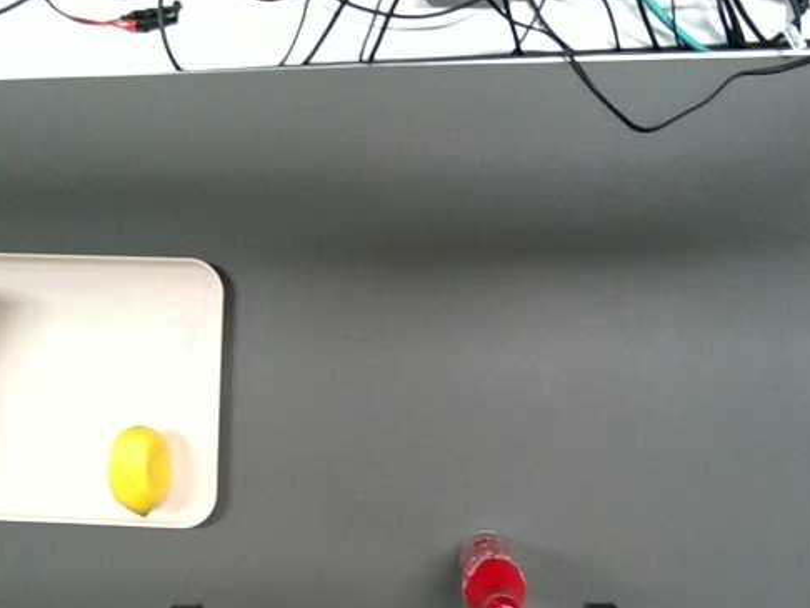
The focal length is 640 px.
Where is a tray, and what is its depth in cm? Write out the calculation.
Location: (80, 348)
Edge pixels: (48, 522), (56, 257)
Size in pixels = √((56 - 48)² + (522 - 257)²) = 265 px
Actual size ≈ 26.8 cm
Depth = focal length · actual size / size in pixels = 640 · 26.8 / 265 = 64.7 cm
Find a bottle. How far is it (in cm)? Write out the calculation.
Location: (492, 577)
Edge pixels: (465, 601), (521, 572)
Size in pixels = √((521 - 465)² + (601 - 572)²) = 63 px
Actual size ≈ 5.0 cm
Depth = focal length · actual size / size in pixels = 640 · 5.0 / 63 = 50.8 cm
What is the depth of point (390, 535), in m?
0.637
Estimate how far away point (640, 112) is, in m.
0.644
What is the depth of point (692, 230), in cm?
64.1
